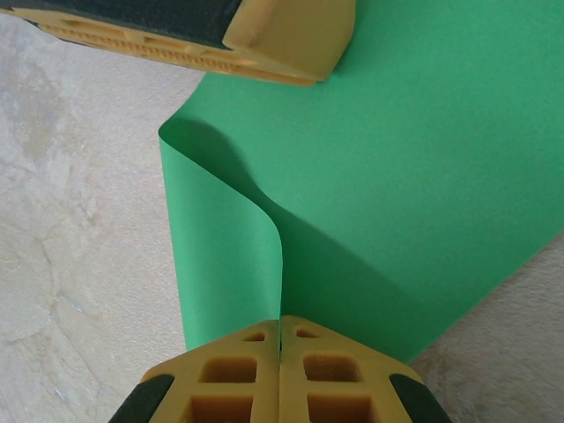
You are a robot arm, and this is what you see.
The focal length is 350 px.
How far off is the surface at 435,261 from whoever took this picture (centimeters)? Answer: 7.6
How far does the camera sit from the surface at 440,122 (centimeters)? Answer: 7.5
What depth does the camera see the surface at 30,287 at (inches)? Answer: 6.9
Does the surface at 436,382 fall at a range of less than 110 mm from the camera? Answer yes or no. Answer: yes
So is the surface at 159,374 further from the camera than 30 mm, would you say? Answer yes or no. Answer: yes
